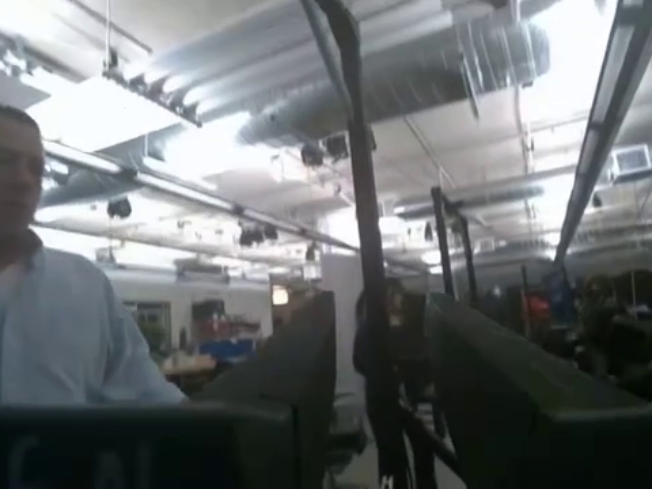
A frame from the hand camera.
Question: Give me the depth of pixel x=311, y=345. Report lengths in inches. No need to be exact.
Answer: 3 in

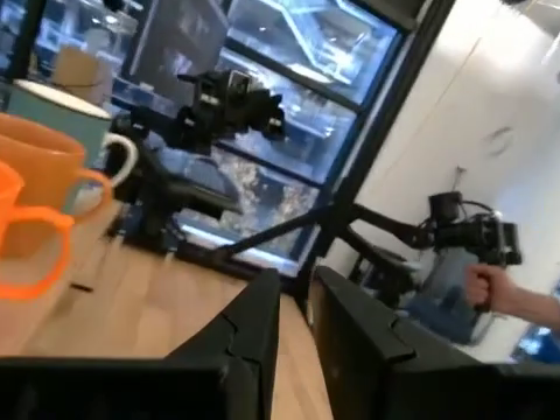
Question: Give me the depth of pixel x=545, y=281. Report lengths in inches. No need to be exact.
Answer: 144 in

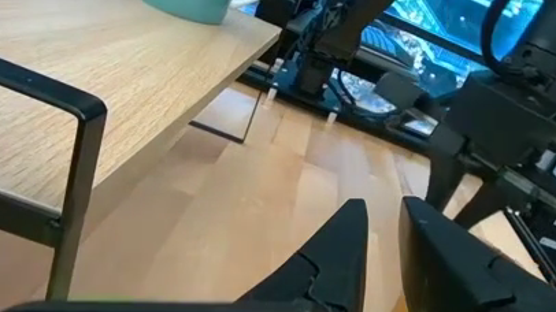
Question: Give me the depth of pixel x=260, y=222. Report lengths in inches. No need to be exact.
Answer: 17 in

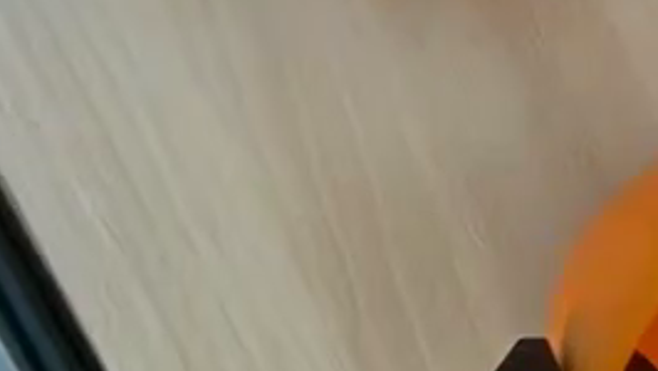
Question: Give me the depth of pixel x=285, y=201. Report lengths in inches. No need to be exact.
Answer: 7 in

